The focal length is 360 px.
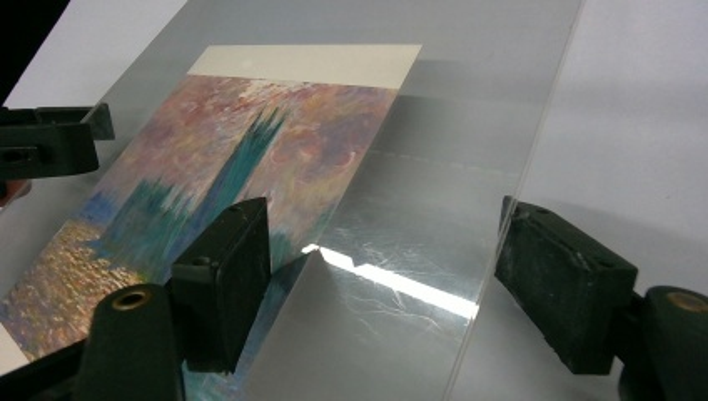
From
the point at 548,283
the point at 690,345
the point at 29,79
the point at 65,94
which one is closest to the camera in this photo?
the point at 690,345

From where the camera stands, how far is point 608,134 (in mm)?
119

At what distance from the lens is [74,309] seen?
131 millimetres

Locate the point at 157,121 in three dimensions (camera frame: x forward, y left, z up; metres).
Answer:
(0.179, 0.097, 0.039)

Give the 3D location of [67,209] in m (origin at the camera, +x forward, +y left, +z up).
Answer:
(0.263, 0.209, -0.007)

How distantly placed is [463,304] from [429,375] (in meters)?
0.025

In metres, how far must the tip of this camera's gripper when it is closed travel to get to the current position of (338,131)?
0.036

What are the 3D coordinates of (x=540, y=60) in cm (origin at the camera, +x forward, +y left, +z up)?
(13.9, -7.2, 5.4)

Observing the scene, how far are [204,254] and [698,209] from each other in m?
0.130

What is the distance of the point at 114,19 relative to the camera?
0.346 meters

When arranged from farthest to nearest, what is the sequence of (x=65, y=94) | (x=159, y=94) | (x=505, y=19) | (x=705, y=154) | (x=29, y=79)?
1. (x=29, y=79)
2. (x=65, y=94)
3. (x=159, y=94)
4. (x=505, y=19)
5. (x=705, y=154)

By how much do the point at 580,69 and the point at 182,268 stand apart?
0.143 meters

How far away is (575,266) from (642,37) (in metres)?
0.106

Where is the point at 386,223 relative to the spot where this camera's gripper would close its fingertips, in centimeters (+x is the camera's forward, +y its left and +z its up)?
(2.8, -0.4, -0.2)

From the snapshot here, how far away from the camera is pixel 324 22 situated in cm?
20.6

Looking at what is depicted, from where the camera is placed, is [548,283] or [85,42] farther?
[85,42]

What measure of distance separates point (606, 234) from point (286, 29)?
197 millimetres

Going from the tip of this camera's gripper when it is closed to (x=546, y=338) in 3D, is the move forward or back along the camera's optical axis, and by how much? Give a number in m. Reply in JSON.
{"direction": "back", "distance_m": 0.035}

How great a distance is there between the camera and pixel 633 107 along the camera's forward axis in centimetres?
11.8

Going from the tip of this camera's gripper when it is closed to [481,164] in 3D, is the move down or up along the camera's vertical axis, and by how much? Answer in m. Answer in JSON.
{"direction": "up", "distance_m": 0.020}

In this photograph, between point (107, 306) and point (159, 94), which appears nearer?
point (107, 306)

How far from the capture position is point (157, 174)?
0.508ft

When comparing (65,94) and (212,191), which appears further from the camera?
(65,94)

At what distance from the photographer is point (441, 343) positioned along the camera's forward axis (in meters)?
0.117

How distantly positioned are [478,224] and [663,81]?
75 millimetres

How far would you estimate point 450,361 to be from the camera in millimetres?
115

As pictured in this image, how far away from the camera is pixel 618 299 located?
0.212 feet
